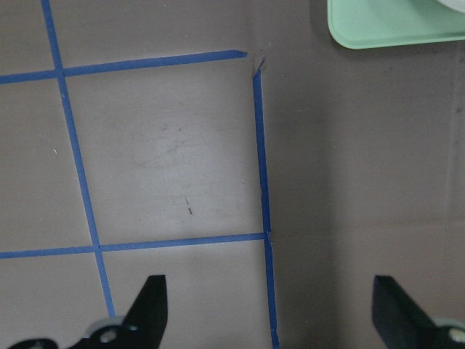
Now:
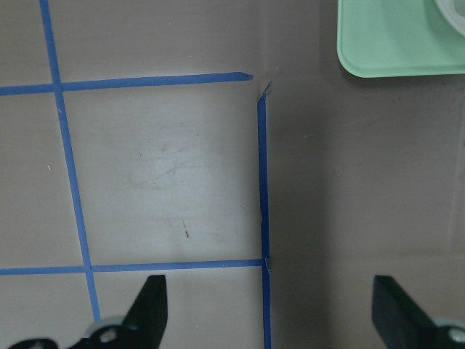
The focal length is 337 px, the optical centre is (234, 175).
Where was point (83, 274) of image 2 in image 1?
[93, 254]
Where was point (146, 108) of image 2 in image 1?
[145, 89]
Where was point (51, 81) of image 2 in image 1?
[53, 67]
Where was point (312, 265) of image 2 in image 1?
[313, 237]
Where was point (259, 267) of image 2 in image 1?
[261, 241]
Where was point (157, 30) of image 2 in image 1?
[152, 12]
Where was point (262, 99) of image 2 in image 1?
[257, 75]
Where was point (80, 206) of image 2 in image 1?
[86, 188]
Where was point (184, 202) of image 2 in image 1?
[186, 180]
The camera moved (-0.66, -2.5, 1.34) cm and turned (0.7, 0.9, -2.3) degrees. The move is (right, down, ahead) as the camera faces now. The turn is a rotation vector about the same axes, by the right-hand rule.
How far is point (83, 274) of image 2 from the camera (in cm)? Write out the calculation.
Same point in image 1: (93, 254)
Lens distortion: small
Corrected for the turn = (93, 254) rotated by (-0.7, -0.9, 2.3) degrees = (83, 253)
Parallax in y = 253 − 274 = -21 px
Pixels from centre = 253 − 175 = 78 px
Depth = (focal length × move down − pixels from centre × move ahead) ÷ parallax = (337 × (-2.5) − 78 × 1.34) ÷ (-21) = (-842.5 − 104.52) ÷ (-21) = -947.02 ÷ (-21) = 45.1 cm
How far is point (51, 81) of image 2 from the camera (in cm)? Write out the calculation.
Same point in image 1: (53, 67)
Lens distortion: small
Corrected for the turn = (53, 67) rotated by (-0.7, -0.9, 2.3) degrees = (51, 63)
Parallax in y = 63 − 81 = -18 px
Pixels from centre = 63 − 175 = -112 px
Depth = (focal length × move down − pixels from centre × move ahead) ÷ parallax = (337 × (-2.5) − (-112) × 1.34) ÷ (-18) = (-842.5 − (-150.08)) ÷ (-18) = -692.42 ÷ (-18) = 38.5 cm
